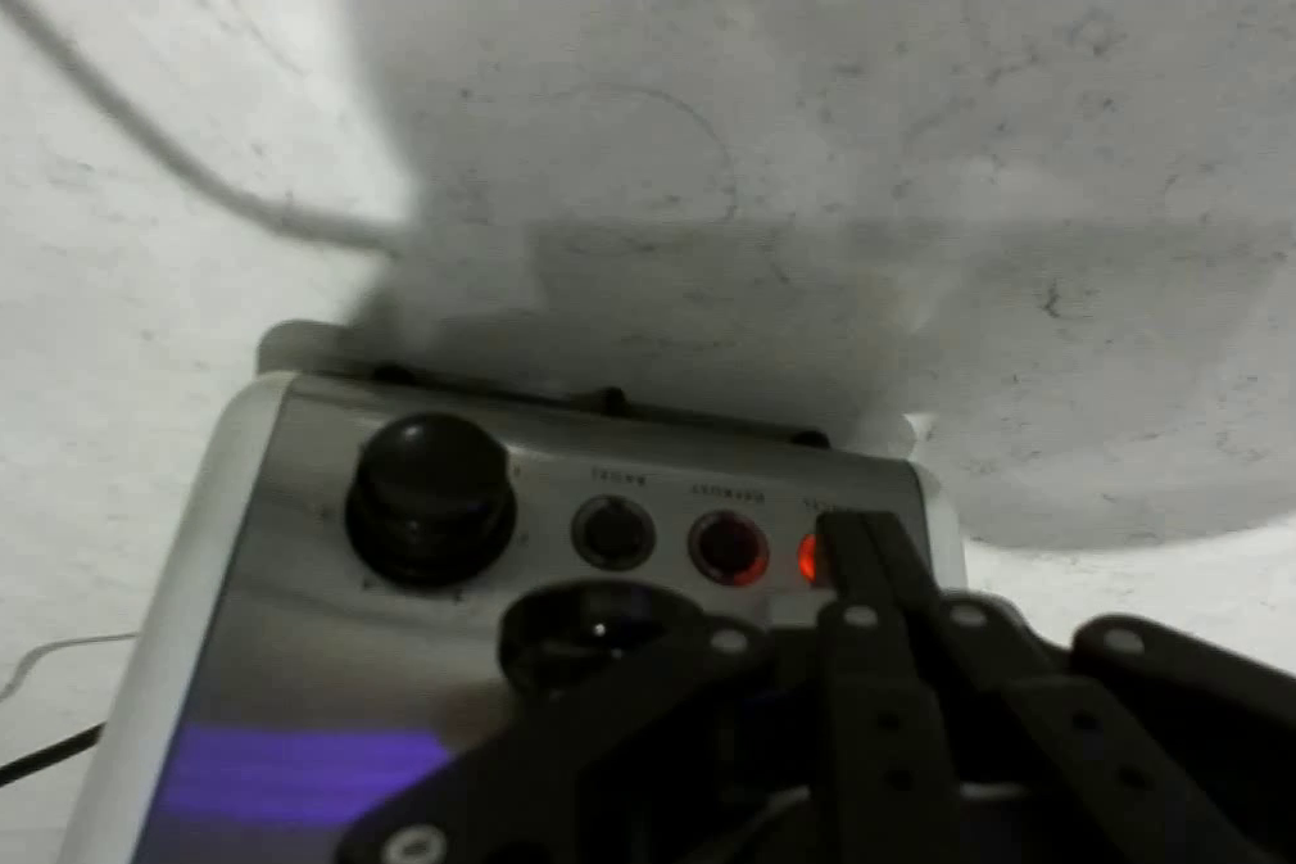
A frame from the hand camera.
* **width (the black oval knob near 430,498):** 28 millimeters.
